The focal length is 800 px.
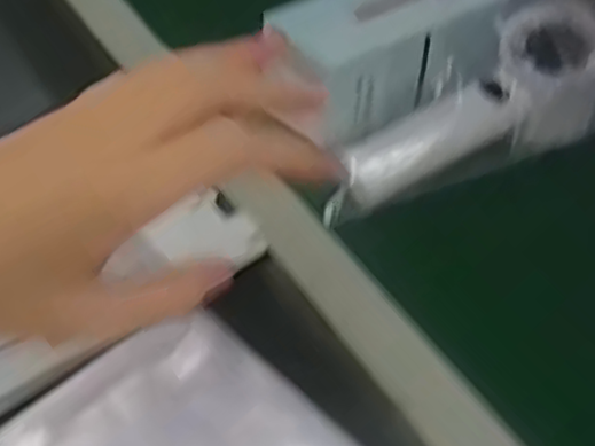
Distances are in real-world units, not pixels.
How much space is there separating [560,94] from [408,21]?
0.294 ft

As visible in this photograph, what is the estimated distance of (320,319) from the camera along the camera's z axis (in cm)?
38.9

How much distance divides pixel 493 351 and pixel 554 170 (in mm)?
127

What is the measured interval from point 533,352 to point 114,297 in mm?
358

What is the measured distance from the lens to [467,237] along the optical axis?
548 mm

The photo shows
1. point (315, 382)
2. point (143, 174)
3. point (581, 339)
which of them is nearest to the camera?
point (143, 174)

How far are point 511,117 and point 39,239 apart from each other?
280mm

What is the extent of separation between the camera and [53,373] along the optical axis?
0.343m

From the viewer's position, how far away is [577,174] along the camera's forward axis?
54.7cm

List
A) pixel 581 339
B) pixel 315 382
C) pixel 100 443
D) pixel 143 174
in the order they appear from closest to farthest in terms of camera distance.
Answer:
pixel 143 174 → pixel 100 443 → pixel 315 382 → pixel 581 339

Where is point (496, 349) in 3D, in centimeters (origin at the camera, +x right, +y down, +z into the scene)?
(13.3, 8.4, 54.2)

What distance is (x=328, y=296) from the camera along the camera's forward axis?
0.397 m

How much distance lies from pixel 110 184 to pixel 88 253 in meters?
0.023

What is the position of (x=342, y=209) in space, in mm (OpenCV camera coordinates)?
(23, -7, 422)

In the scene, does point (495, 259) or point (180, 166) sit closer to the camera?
point (180, 166)

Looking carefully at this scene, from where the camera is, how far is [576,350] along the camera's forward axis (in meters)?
0.537

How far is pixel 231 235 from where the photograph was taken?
0.393 metres

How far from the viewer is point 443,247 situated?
547mm

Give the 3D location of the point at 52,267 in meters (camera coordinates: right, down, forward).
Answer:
(-0.077, 0.014, 0.246)

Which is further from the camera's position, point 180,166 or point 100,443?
point 100,443

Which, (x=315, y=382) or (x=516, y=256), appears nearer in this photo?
(x=315, y=382)

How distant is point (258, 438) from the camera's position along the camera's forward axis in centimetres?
32.8
